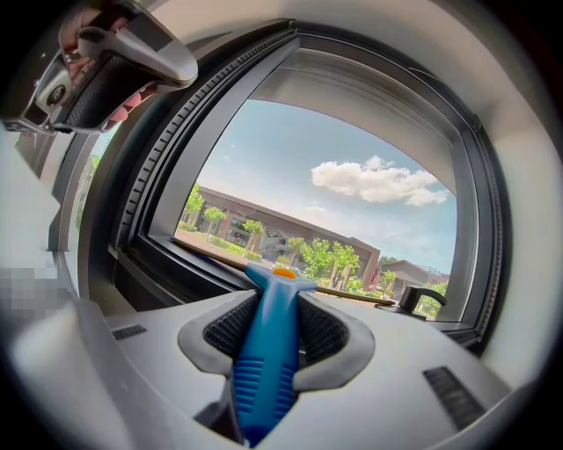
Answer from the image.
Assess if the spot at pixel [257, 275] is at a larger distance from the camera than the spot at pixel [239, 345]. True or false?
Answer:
True
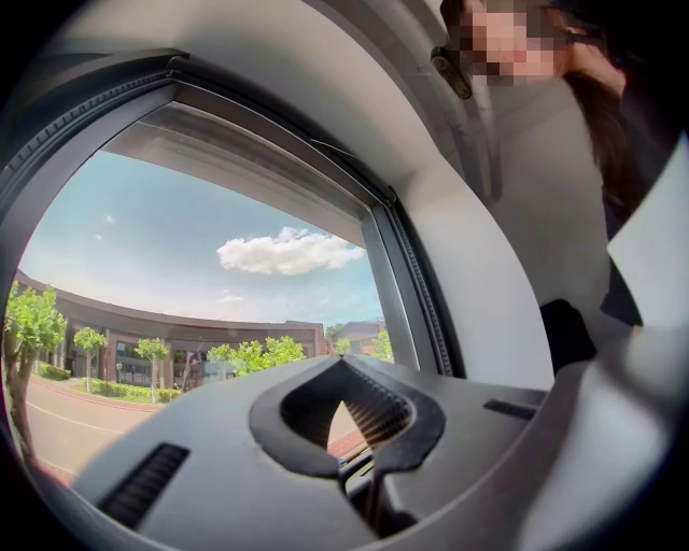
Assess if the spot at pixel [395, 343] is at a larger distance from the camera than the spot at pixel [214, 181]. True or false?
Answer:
True
